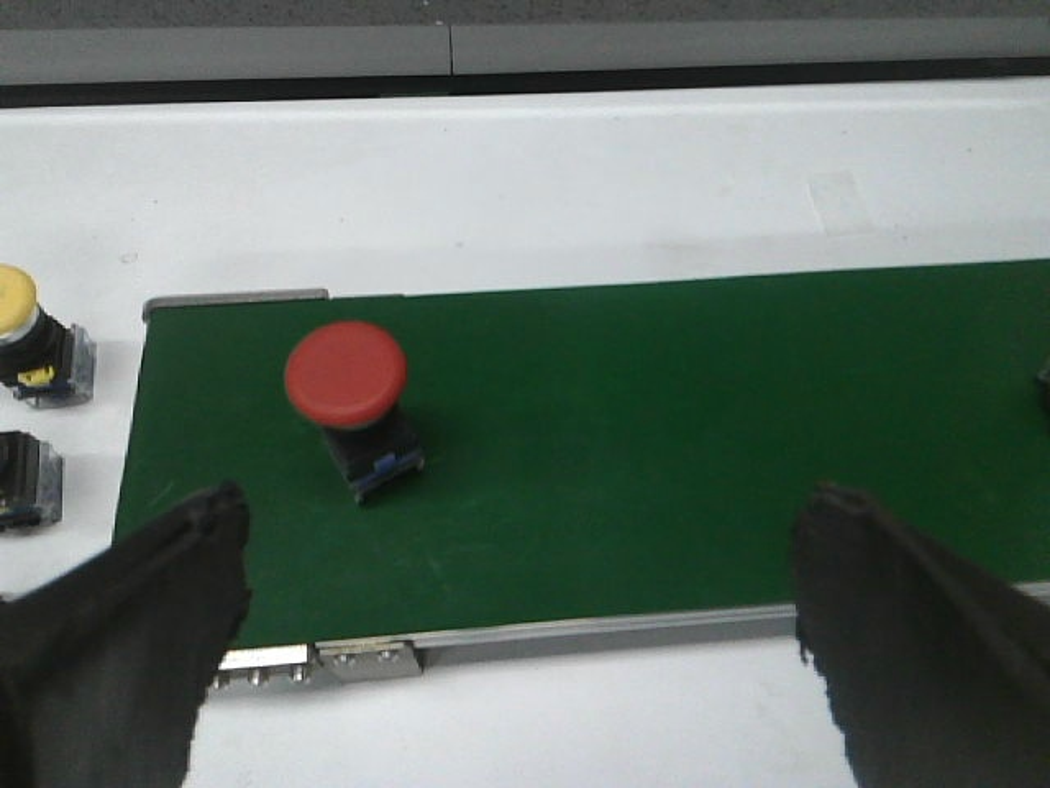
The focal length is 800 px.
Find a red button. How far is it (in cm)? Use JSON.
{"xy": [348, 370], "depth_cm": 25.8}
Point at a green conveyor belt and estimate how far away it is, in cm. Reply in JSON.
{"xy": [629, 439], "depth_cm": 32.7}
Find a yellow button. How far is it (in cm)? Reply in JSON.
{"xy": [17, 283], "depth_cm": 34.4}
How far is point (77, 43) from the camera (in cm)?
46.1
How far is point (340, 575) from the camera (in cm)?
29.7
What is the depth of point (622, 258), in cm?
45.4
